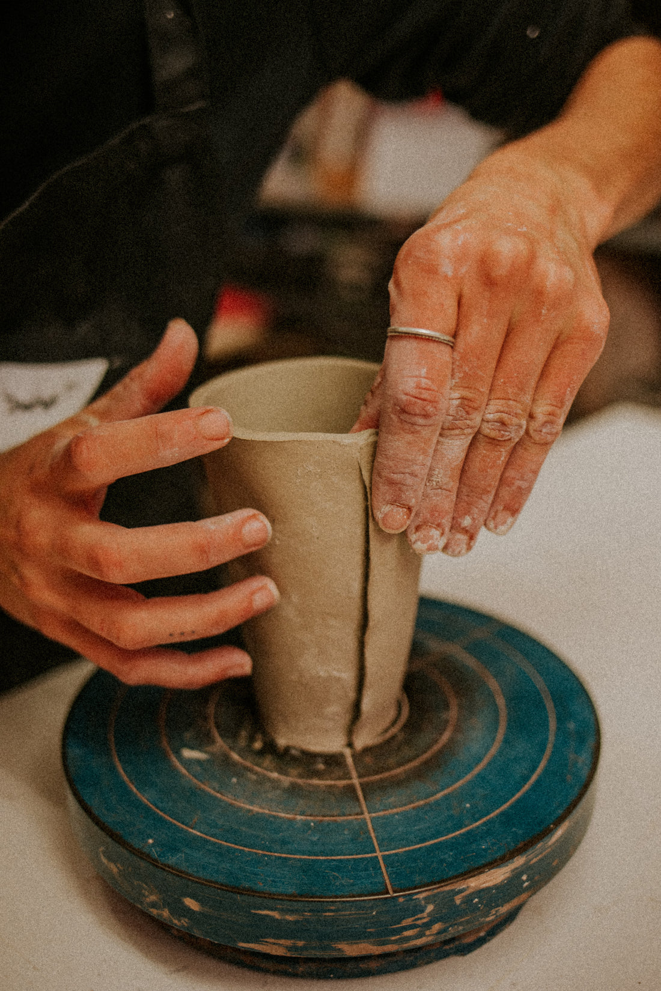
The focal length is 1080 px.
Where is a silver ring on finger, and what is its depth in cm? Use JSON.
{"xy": [420, 334], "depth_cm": 32.7}
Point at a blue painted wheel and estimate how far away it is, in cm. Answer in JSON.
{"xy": [341, 812], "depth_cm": 34.2}
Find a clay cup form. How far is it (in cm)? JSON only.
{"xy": [315, 551], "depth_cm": 35.2}
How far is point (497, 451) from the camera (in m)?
0.349
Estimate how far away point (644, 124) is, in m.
0.460
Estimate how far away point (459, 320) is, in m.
0.334
